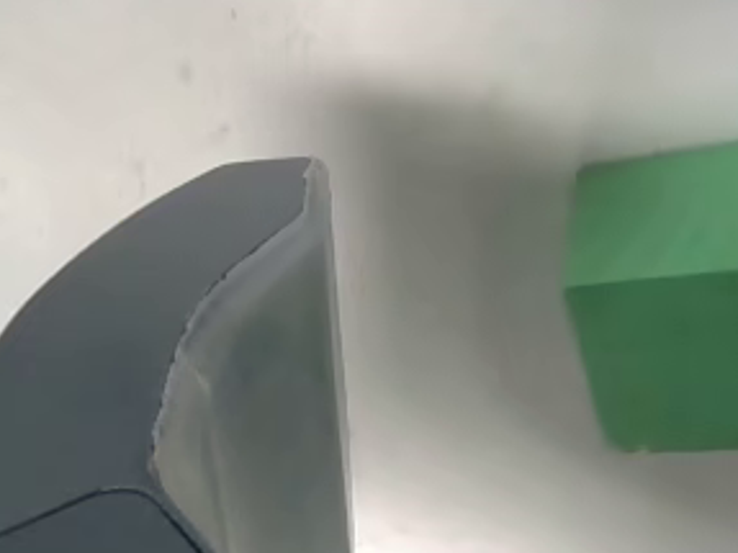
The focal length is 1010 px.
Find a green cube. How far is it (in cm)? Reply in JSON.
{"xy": [703, 294], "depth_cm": 16.1}
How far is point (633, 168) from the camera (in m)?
0.189
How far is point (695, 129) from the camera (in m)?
0.184
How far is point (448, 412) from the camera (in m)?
0.244
